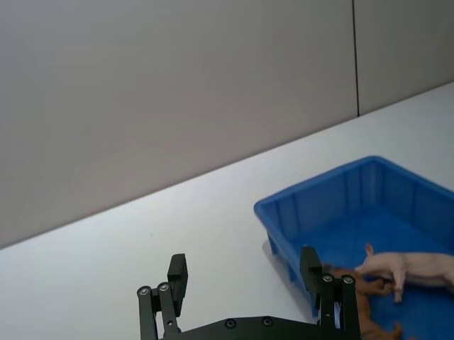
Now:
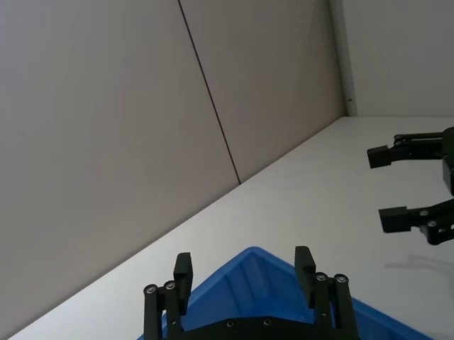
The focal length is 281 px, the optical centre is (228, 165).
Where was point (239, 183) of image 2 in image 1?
[357, 115]
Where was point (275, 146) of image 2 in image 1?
[407, 84]
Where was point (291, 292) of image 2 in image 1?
[406, 200]
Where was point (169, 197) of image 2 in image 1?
[289, 112]
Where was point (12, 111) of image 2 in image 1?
[183, 7]
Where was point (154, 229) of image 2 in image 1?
[270, 138]
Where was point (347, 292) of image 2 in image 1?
on the gripper
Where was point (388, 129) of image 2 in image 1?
out of view
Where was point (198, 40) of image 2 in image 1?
out of view
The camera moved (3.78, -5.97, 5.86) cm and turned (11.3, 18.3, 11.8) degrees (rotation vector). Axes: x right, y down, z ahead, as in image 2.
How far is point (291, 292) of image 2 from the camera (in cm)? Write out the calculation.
Same point in image 1: (406, 200)
Lens distortion: small
With the camera's turn undone = (406, 200) rotated by (-11.3, -18.3, -11.8) degrees = (310, 224)
Shift in y = 224 - 292 = -68 px
Pixels from centre = 224 - 165 = 59 px
Depth = (focal length * move down - pixels from centre * move ahead) / shift = (281 * (-5.97) - 59 * 5.86) / (-68) = (-1677.57 - 345.74) / (-68) = -2023.31 / (-68) = 29.8 cm
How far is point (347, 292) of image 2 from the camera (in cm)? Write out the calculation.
Same point in image 1: it moves with the camera, so can't triangulate
Estimated depth ≈ 14.6 cm
